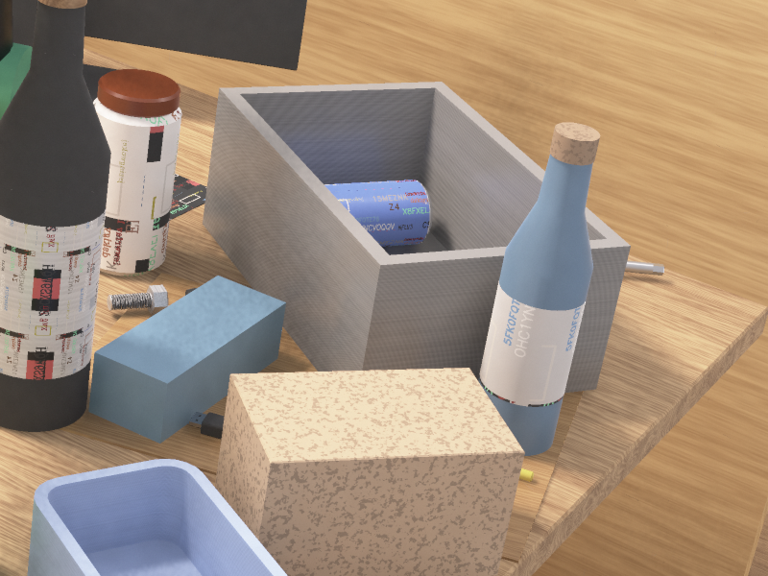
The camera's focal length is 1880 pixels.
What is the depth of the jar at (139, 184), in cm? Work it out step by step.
Physical span ≈ 15.5 cm
Edge pixels: (135, 69), (143, 273)
Span in pixels = sqrt((143 - 135)^2 + (273 - 69)^2) = 204 px
Distance from the camera = focal length * physical span / span in pixels = 1880 * 15.5 / 204 = 142.8 cm
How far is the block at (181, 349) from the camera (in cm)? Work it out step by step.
Physical span ≈ 7.4 cm
Edge pixels: (155, 313), (219, 401)
Span in pixels = sqrt((219 - 155)^2 + (401 - 313)^2) = 109 px
Distance from the camera = focal length * physical span / span in pixels = 1880 * 7.4 / 109 = 127.6 cm
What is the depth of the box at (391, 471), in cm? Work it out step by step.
Physical span ≈ 19.0 cm
Edge pixels: (217, 471), (519, 471)
Span in pixels = 519 - 217 = 302 px
Distance from the camera = focal length * physical span / span in pixels = 1880 * 19.0 / 302 = 118.3 cm
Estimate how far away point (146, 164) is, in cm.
139.2
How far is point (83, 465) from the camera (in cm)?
120.5
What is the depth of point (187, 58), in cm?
200.1
